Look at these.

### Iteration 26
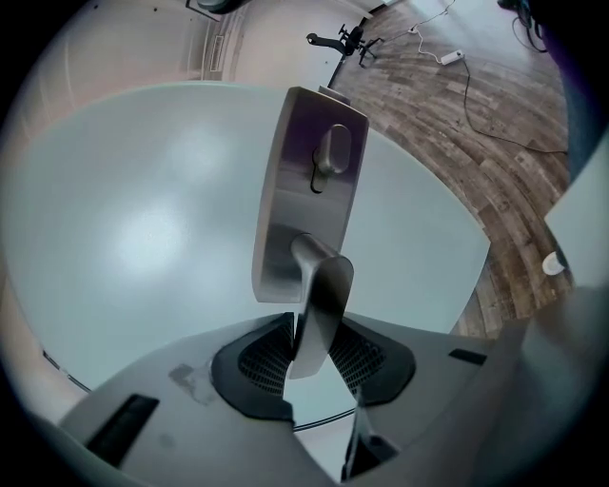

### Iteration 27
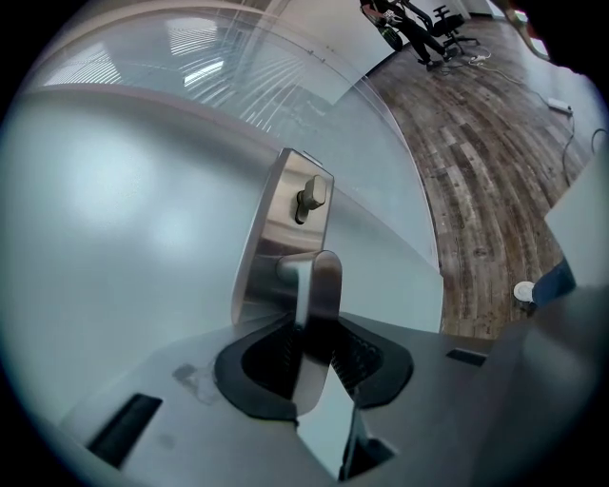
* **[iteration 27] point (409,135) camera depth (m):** 1.1
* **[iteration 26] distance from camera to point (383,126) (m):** 1.3
